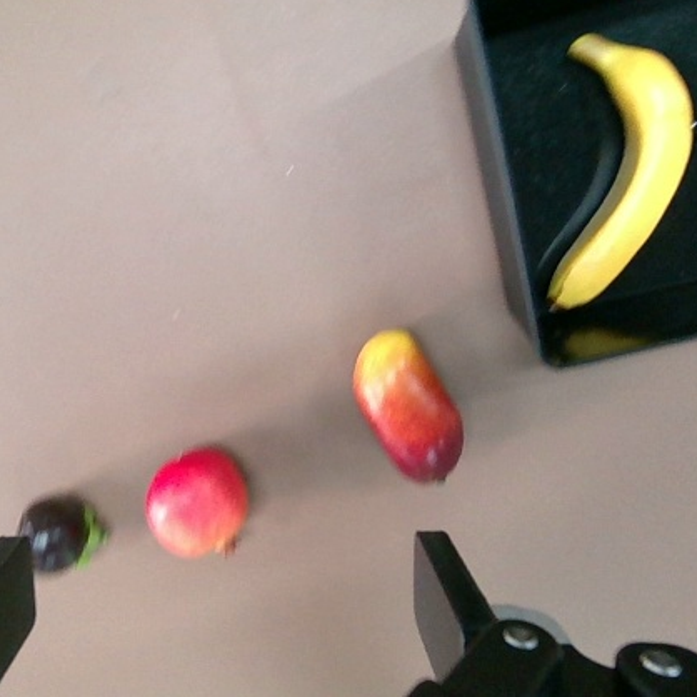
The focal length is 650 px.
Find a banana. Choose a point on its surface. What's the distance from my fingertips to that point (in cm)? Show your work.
Where the fingertips would meet: at (228, 548), depth ≈ 16.4 cm
Banana: at (647, 87), depth ≈ 42.9 cm
Forward = object depth - fingertip depth = 42.9 - 16.4 = 26.5 cm
Right of the fingertips ≈ 26.4 cm
Down from the fingertips ≈ -20.7 cm
Distance = √(forward² + right² + down²) = √(26.5² + 26.4² + (-20.7)²) = 42.8 cm
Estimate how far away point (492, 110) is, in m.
0.386
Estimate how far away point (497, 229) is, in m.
0.470
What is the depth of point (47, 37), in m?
0.490
